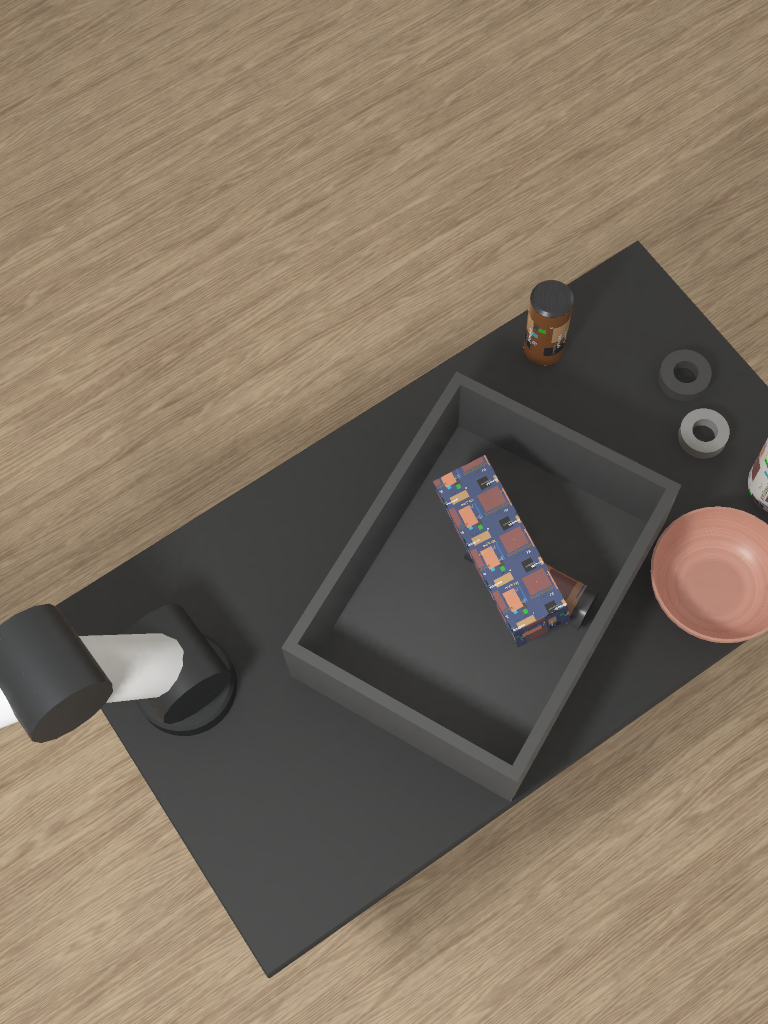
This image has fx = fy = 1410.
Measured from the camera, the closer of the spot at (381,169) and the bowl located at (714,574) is the bowl located at (714,574).
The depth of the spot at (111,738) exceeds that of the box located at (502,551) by 75 centimeters.
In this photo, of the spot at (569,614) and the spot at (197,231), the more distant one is the spot at (197,231).
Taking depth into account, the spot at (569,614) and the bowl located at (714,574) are 20 centimeters apart.
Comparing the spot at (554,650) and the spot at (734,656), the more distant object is the spot at (734,656).
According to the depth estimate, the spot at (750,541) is 172 centimeters from the camera.
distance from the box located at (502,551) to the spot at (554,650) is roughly 16 centimeters
